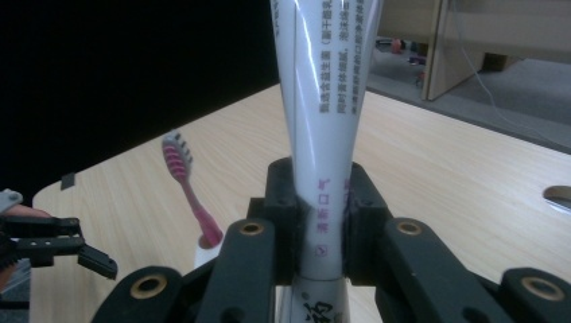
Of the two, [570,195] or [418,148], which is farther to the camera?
[418,148]

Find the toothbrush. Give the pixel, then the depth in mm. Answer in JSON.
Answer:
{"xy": [187, 187], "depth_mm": 190}

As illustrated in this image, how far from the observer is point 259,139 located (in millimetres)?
495

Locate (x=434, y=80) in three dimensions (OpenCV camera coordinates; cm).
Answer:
(88.8, -48.7, 172.0)

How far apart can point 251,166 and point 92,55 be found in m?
0.407

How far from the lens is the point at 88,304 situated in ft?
0.988

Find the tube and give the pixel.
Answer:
(325, 135)

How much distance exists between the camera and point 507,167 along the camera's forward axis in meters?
0.362

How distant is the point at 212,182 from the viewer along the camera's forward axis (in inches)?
16.77

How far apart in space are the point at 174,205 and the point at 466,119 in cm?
167.4

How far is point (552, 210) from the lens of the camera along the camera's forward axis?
30.5 cm

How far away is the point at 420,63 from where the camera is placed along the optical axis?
7.538 ft

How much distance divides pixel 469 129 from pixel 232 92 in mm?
546

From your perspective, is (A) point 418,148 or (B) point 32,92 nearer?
(A) point 418,148

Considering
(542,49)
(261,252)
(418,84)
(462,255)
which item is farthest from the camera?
(418,84)

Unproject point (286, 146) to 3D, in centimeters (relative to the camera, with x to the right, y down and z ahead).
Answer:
(0.3, -2.6, 46.8)

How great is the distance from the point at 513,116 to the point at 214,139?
1.741 meters

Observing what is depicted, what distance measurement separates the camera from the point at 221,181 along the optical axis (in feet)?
1.392

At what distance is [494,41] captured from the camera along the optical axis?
1411 millimetres
